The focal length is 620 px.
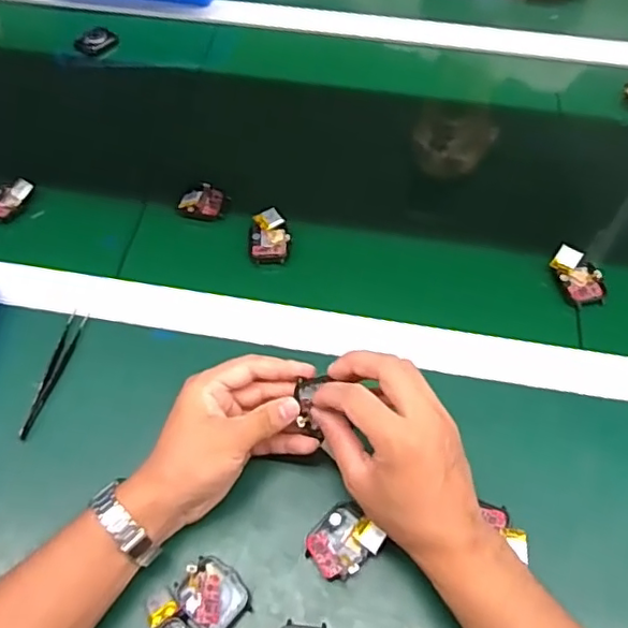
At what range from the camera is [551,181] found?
120.5cm

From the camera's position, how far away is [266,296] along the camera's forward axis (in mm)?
581

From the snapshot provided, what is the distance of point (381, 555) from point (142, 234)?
1.144 feet

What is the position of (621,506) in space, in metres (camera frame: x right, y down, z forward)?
(0.226, 0.141, 0.457)

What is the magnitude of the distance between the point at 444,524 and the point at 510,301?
0.850 ft

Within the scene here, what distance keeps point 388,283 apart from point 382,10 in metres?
0.443

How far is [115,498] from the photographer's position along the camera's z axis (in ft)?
1.302

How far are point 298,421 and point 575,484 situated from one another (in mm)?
219

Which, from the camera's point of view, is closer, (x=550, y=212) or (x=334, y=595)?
(x=334, y=595)

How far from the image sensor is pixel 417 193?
53.16 inches

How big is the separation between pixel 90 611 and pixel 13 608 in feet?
0.144

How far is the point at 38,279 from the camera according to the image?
0.605m

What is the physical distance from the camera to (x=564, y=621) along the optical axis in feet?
1.166

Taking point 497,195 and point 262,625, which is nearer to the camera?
point 262,625

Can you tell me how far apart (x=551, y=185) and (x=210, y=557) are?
1.033 meters

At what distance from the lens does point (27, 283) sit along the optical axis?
0.589 meters

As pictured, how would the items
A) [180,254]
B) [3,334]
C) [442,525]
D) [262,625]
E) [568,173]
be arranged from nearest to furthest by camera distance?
[442,525] < [262,625] < [3,334] < [180,254] < [568,173]

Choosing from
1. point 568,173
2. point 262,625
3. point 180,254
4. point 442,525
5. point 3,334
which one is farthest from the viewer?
point 568,173

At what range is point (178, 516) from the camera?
1.346 feet

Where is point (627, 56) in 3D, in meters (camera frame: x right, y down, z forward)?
(0.367, -0.302, 0.728)

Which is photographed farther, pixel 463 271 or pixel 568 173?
pixel 568 173

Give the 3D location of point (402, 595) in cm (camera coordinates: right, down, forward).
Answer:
(5.9, 18.8, 41.7)

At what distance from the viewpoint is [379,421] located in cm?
36.6
